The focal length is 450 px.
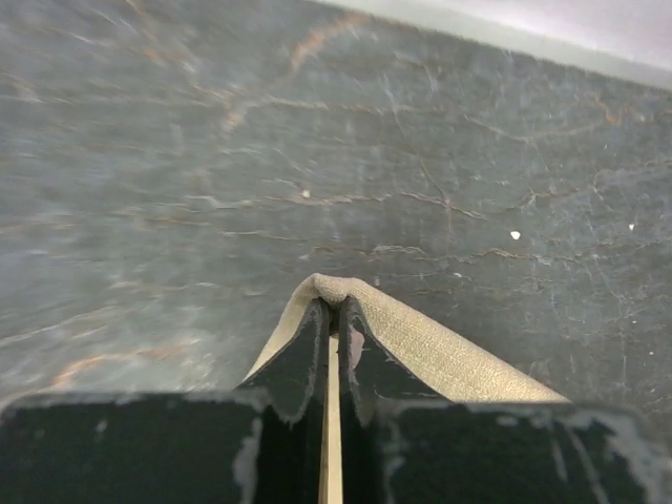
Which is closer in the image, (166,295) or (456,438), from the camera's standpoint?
(456,438)

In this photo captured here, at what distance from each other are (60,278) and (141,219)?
0.206 ft

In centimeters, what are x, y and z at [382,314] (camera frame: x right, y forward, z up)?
(1.6, 15.9, -2.2)

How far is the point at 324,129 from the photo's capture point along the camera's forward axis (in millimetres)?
331

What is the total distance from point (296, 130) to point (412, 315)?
20.6cm

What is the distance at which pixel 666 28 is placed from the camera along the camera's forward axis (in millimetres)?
347

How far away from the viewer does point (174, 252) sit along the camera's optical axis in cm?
30.5

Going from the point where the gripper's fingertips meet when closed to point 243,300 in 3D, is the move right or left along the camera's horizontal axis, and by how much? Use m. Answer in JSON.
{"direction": "left", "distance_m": 0.062}

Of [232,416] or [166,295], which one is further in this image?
[166,295]

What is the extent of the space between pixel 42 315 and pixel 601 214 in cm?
40.3

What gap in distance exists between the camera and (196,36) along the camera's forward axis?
33.0 cm

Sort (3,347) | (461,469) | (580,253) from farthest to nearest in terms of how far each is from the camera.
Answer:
(580,253)
(3,347)
(461,469)

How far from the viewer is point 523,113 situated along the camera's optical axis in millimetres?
352

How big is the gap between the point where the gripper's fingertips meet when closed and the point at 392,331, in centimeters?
2.6

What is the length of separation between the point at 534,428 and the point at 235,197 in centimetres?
30.0

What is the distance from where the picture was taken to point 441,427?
0.032 meters

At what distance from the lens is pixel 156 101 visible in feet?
1.047

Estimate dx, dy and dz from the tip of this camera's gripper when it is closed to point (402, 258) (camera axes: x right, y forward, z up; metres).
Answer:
(0.048, 0.174, 0.014)

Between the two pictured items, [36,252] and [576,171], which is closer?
[36,252]

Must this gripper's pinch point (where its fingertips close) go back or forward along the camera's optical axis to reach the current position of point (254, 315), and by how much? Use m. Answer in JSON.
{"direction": "forward", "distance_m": 0.155}

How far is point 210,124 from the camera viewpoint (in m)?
0.321

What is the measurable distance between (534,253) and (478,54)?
0.163 meters

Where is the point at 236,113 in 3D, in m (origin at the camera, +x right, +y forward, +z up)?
(-0.071, 0.325, 0.099)

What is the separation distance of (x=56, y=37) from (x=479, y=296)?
1.152 feet

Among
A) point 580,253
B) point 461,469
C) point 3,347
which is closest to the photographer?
point 461,469

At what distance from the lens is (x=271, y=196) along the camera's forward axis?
1.045ft

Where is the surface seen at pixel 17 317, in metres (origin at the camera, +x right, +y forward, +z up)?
(-0.202, 0.288, -0.042)
